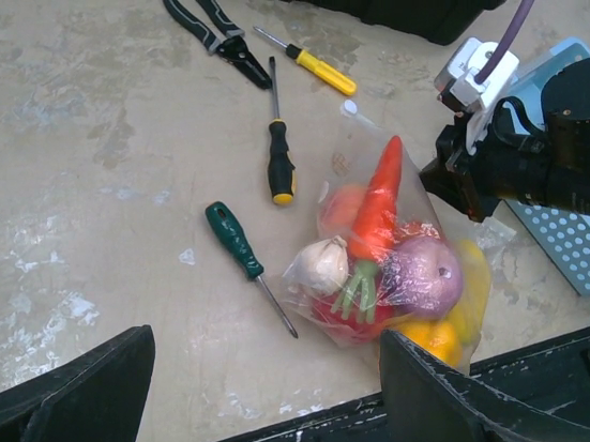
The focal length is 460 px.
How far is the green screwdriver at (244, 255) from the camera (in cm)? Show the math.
Physical size ≈ 15.9 cm
Opposite edges: (212, 205), (297, 337)
Size in pixels = √((297 − 212)² + (337 − 205)²) = 157 px
Distance = focal length × physical size / size in pixels = 460 × 15.9 / 157 = 46.6 cm
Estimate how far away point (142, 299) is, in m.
0.445
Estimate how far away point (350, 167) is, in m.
0.555
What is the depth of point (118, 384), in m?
0.114
